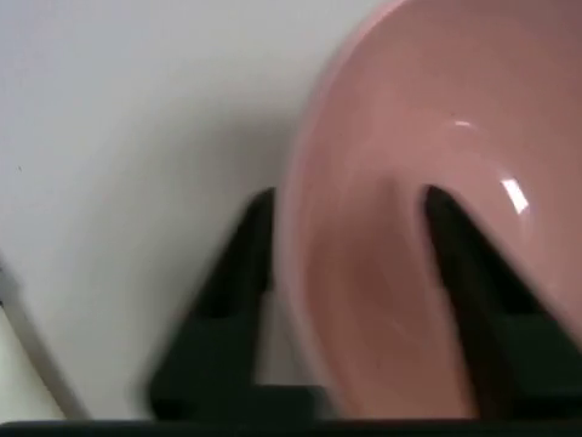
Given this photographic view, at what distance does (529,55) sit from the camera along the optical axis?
0.411 ft

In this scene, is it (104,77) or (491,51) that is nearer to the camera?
(491,51)

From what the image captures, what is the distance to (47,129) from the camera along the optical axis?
5.94 inches

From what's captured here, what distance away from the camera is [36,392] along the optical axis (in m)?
0.13

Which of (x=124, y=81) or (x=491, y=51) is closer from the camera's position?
(x=491, y=51)

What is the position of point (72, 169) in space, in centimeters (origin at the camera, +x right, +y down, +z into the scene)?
(-7.8, -1.7, 14.9)

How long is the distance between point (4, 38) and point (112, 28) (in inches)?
1.45

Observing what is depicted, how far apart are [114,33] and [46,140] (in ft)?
0.17

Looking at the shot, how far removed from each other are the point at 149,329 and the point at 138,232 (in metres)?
0.04

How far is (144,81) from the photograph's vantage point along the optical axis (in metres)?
0.17

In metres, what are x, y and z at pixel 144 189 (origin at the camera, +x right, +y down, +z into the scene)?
(-0.054, -0.010, 0.153)

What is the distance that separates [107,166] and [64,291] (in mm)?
46

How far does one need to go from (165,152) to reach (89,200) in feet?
0.11

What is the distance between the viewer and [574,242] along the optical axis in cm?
15.2

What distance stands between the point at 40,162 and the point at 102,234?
3.4 cm

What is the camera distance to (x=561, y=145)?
142 mm

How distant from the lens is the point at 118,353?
136 millimetres

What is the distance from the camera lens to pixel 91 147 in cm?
15.3

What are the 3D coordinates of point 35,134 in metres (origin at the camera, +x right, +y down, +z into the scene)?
(-0.091, -0.030, 0.150)

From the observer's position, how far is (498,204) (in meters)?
0.16
